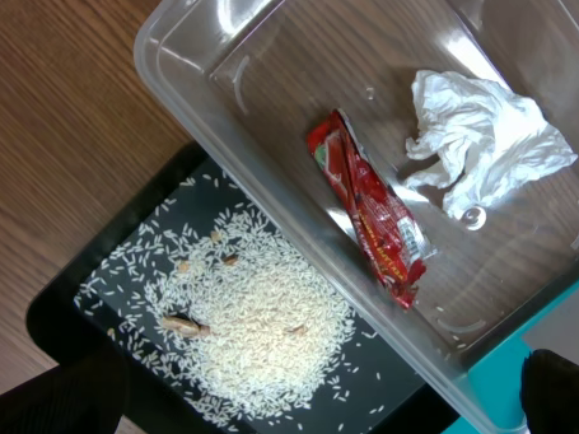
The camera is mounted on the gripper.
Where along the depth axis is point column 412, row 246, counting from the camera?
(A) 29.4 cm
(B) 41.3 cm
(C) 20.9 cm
(A)
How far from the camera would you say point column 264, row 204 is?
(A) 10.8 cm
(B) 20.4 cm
(B)
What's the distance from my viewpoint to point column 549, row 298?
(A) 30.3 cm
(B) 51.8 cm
(A)
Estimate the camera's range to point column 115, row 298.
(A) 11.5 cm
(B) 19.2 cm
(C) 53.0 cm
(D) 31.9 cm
(D)
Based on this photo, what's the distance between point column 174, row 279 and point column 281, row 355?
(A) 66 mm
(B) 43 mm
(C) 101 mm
(C)
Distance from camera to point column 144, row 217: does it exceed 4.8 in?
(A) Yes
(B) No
(A)
